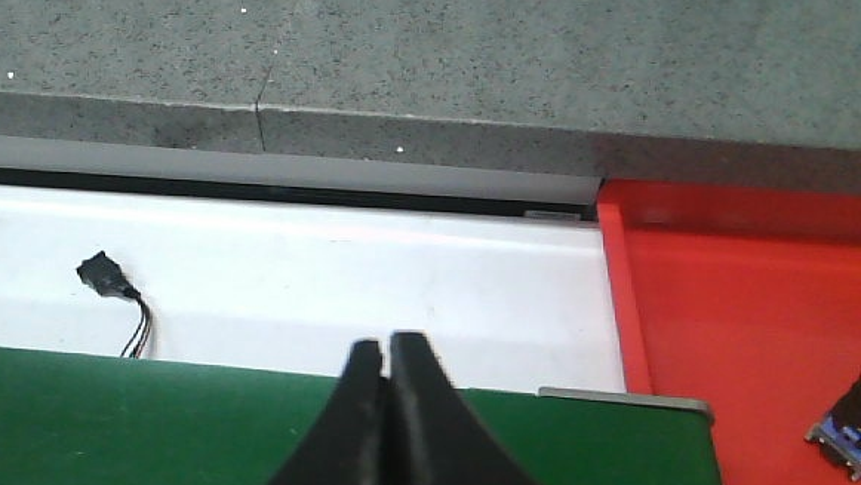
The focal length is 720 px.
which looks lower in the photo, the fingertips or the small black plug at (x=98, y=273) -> the fingertips
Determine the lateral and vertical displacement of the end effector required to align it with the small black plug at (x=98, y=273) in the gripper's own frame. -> left by 185 mm, then down by 142 mm
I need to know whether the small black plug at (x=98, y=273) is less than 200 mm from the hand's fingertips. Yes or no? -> no
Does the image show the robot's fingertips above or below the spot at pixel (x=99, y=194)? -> below
